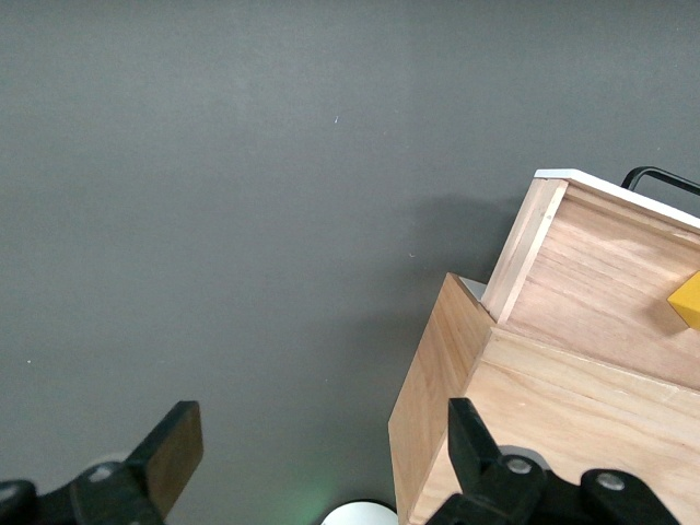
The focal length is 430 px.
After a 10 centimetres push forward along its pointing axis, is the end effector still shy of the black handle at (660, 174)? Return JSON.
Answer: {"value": true}
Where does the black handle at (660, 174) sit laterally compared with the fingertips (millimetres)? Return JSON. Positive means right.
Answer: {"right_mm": 306}
